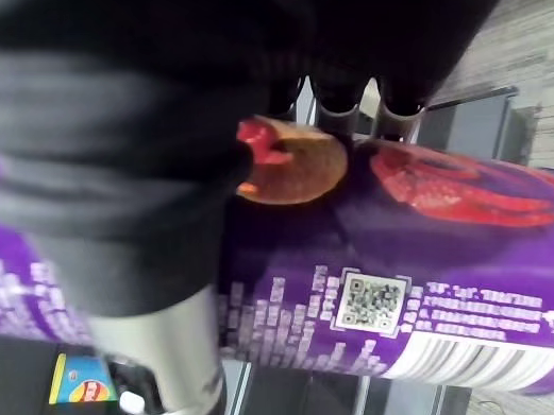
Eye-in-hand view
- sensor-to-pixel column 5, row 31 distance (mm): 40
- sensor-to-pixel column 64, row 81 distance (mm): 43
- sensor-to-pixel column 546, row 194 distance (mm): 95
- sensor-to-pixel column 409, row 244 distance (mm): 84
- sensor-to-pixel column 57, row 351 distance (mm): 566
